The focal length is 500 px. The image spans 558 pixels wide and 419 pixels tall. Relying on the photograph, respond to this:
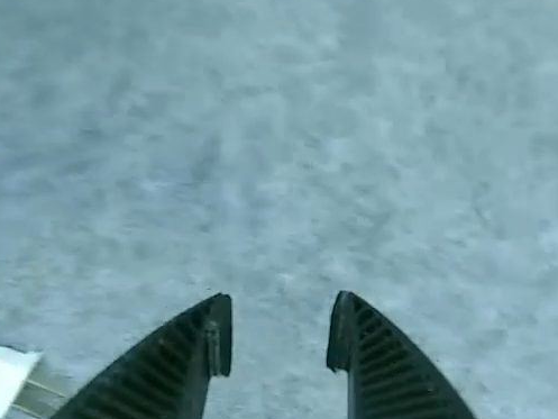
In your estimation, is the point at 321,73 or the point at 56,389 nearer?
the point at 321,73

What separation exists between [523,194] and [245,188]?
0.091 meters

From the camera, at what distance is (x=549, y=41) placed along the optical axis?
0.492 feet

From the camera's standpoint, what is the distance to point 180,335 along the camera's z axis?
0.109 meters

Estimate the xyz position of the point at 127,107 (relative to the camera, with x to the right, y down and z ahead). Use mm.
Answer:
(-47, -32, 157)

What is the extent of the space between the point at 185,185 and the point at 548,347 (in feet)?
0.463

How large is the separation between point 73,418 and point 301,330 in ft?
0.351

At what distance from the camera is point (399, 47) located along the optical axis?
5.99 inches

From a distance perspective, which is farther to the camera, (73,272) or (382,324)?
(73,272)

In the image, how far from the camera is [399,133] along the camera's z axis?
160 millimetres

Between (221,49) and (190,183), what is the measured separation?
0.142 feet

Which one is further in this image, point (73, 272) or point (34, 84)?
point (73, 272)

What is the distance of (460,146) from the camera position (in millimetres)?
161

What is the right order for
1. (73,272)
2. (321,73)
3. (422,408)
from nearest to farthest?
(422,408) → (321,73) → (73,272)

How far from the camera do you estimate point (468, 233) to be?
170 mm

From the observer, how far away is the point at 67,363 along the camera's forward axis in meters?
0.190

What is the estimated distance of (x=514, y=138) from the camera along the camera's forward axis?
16.0 cm

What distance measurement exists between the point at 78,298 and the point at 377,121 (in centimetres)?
12.3

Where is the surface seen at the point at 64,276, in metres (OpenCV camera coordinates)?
(-0.077, 0.024, 0.182)

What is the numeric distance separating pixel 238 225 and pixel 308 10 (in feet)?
0.231

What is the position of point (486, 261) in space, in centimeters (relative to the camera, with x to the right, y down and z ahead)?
(7.1, 1.8, 17.3)

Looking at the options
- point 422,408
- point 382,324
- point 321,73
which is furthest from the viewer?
point 321,73

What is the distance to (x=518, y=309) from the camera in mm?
179
